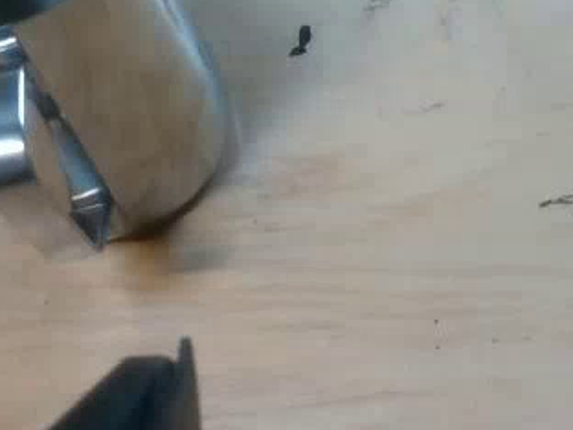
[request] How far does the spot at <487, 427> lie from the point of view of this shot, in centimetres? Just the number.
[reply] 28.5
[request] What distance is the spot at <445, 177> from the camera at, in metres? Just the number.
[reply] 0.331
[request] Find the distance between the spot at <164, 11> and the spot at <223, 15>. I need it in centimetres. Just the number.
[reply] 8.8
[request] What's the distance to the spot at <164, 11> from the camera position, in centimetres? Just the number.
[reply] 30.2
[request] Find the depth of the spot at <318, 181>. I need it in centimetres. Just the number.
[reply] 34.0
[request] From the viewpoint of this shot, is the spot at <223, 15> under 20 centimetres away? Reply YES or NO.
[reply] NO
